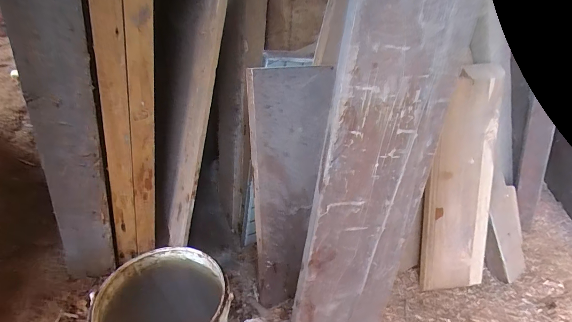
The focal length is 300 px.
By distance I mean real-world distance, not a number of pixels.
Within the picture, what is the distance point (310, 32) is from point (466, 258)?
1.985 feet

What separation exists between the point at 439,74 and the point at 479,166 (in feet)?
0.962

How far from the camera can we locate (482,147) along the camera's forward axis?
23.94 inches

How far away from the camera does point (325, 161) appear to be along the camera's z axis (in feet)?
1.355

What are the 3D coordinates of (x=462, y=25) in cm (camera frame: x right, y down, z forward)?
(23.4, -18.0, 40.4)

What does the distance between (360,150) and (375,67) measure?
0.360 ft

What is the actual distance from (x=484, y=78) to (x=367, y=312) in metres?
0.497

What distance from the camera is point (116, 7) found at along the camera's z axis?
1.032 ft

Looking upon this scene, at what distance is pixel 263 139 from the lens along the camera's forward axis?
1.669 feet

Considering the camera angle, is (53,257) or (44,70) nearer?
(44,70)

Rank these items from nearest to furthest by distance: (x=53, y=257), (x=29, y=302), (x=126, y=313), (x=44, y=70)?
(x=44, y=70) < (x=29, y=302) < (x=53, y=257) < (x=126, y=313)

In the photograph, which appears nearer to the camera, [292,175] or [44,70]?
[44,70]

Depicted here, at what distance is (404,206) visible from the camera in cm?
49.0

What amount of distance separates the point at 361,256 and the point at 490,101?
394 mm

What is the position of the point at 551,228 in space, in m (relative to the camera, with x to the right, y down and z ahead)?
(0.720, 0.183, 0.823)

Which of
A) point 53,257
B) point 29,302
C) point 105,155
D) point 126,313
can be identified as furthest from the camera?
point 126,313

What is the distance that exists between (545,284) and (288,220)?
599mm

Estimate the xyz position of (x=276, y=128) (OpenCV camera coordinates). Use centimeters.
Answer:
(-1.6, -5.5, 50.5)

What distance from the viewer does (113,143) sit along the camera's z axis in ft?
1.536

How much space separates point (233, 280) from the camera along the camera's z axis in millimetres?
668

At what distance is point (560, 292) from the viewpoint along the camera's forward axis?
0.655m

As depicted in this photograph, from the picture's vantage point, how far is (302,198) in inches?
22.81

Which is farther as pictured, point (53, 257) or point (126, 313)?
point (126, 313)
